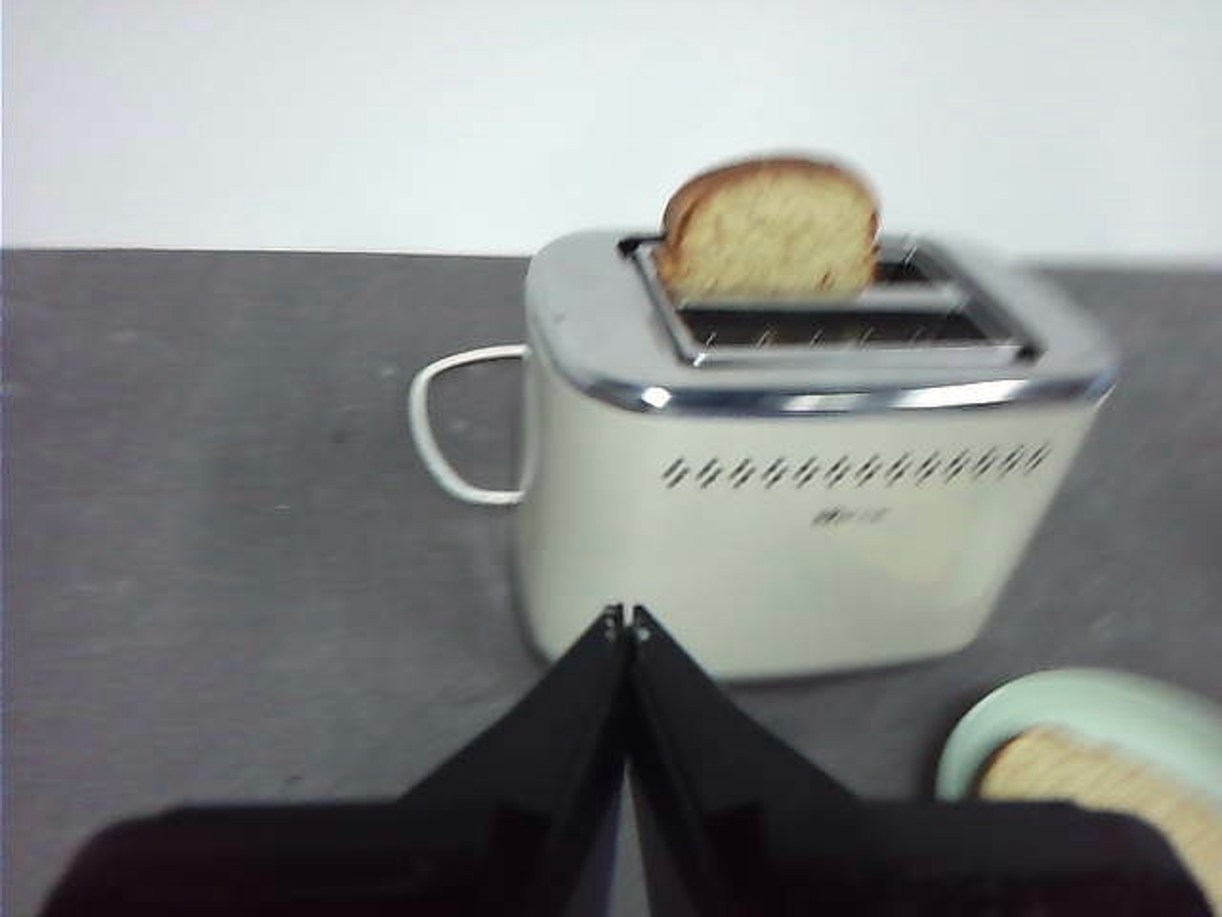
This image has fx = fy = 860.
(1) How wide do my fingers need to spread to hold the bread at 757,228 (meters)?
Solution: Roughly 0.060 m.
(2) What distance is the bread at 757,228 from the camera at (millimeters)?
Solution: Depth: 393 mm.
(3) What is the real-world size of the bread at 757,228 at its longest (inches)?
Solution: Estimated 4.0 in.
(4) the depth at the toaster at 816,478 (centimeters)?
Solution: 34.7 cm from the camera.
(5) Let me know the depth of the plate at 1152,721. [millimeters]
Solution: Around 446 mm.
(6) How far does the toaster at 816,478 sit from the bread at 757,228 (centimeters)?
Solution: About 12.2 cm.
